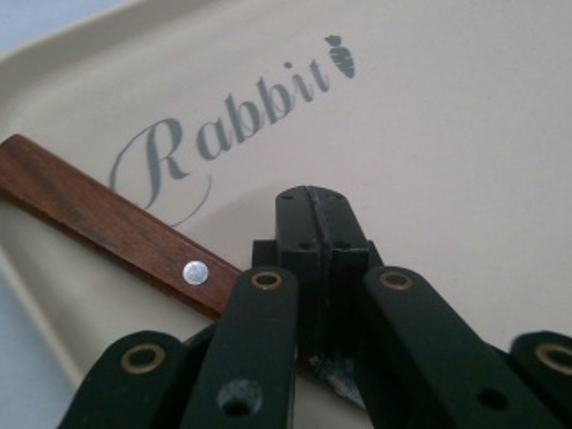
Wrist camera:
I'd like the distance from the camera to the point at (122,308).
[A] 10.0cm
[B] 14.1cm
A
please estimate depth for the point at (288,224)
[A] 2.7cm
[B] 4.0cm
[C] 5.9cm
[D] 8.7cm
D
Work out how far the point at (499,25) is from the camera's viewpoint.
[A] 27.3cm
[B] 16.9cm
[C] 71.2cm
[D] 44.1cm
B
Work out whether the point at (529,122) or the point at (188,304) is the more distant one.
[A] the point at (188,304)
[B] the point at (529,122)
B
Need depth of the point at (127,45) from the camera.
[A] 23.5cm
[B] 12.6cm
B
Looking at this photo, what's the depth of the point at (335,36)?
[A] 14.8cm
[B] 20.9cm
A
